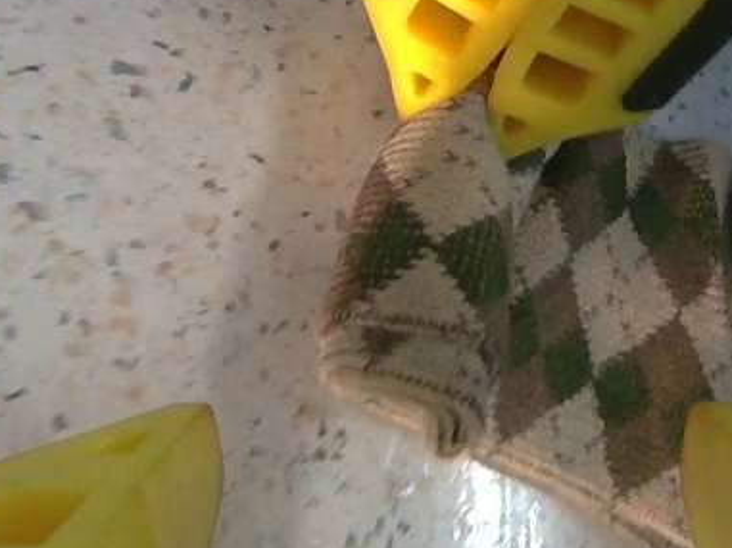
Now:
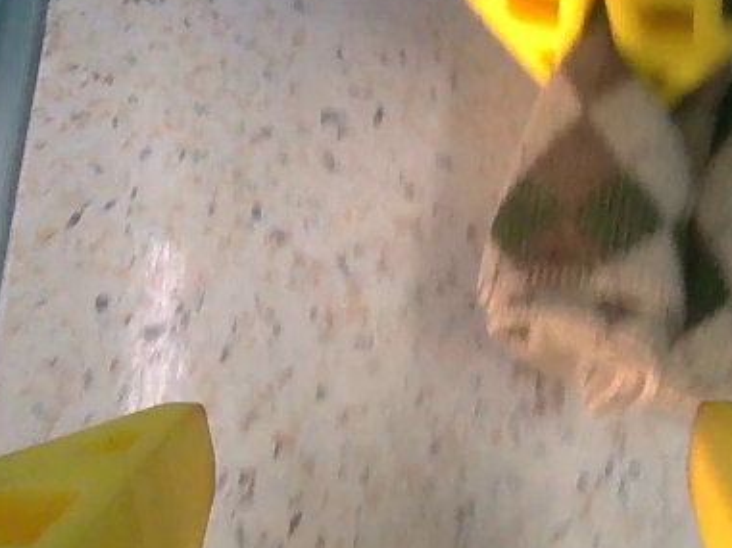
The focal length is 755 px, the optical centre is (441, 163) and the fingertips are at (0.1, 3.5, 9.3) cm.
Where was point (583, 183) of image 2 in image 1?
[454, 229]
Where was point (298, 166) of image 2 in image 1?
[71, 122]
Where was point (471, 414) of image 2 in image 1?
[245, 454]
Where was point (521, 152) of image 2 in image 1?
[390, 179]
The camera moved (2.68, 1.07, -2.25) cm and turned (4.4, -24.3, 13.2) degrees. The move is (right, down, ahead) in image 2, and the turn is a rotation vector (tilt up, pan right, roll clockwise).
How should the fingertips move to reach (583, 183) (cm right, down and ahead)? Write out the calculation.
Same point in image 1: (454, 229)
Lens distortion: small
With the camera's turn undone = (454, 229) rotated by (-4.4, 24.3, -13.2) degrees = (822, 253)
Shift in x = 822 − 583 = 239 px
Pixels from centre = 822 − 441 = 381 px
Depth = (focal length × move right − pixels from centre × move ahead) / shift = (755 × 2.68 − 381 × (-2.25)) / 239 = (2023.4 − (-857.25)) / 239 = 2880.65 / 239 = 12.1 cm
Right of the camera = (x − centre x) × depth / focal length = (583 − 441) × 12.1 / 755 = 2.3 cm
Down from the camera = (y − centre y) × depth / focal length = (183 − 163) × 12.1 / 755 = 0.3 cm
From the fingertips = (right, down, depth) − fingertips = (2.3, 0.3, 12.1) − (0.1, 3.5, 9.3) = (2.2, -3.2, 2.8) cm
Between the fingers? no
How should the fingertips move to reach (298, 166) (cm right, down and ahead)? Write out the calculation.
Same point in image 1: (71, 122)
Lens distortion: small
With the camera's turn undone = (71, 122) rotated by (-4.4, 24.3, -13.2) degrees = (421, 224)
Shift in x = 421 − 298 = 123 px
Pixels from centre = 421 − 441 = -20 px
Depth = (focal length × move right − pixels from centre × move ahead) / shift = (755 × 2.68 − (-20) × (-2.25)) / 123 = (2023.4 − 45) / 123 = 1978.4 / 123 = 16.1 cm
Right of the camera = (x − centre x) × depth / focal length = (298 − 441) × 16.1 / 755 = -3.0 cm
Down from the camera = (y − centre y) × depth / focal length = (166 − 163) × 16.1 / 755 = 0.1 cm
From the fingertips = (right, down, depth) − fingertips = (-3.0, 0.1, 16.1) − (0.1, 3.5, 9.3) = (-3.1, -3.4, 6.8) cm
Between the fingers? no
